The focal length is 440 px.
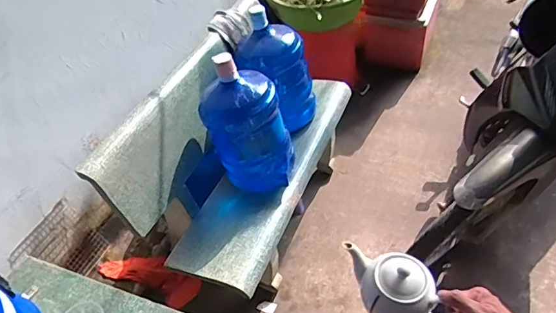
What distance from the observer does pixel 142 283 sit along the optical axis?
171.1cm

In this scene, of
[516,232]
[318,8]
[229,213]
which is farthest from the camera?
[318,8]

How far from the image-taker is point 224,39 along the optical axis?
163.3 cm

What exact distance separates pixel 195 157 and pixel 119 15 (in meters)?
0.621

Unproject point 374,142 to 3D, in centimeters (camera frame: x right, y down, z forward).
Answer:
(46.6, -6.5, 213.1)

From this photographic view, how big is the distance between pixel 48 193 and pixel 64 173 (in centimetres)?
8.3

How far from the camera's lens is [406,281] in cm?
63.8

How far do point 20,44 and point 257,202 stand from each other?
2.909 ft

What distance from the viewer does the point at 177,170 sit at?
1485 millimetres

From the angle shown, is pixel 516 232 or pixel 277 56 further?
pixel 516 232

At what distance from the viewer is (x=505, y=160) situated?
1.228m

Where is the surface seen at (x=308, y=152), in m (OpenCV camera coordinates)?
(0.117, -0.015, 1.686)

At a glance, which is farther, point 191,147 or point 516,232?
point 516,232

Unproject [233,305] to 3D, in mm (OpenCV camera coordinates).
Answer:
(-172, 572, 1707)

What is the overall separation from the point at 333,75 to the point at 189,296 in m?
1.309

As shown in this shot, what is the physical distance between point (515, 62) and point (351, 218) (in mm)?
933

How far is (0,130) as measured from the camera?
4.448 ft

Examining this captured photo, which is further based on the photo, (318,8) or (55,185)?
(318,8)

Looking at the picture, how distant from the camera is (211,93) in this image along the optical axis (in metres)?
1.345

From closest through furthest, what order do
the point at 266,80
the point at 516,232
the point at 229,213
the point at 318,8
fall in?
the point at 266,80, the point at 229,213, the point at 516,232, the point at 318,8

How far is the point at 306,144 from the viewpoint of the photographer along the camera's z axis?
1677mm

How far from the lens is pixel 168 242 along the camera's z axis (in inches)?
72.90

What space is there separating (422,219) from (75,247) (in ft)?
4.442
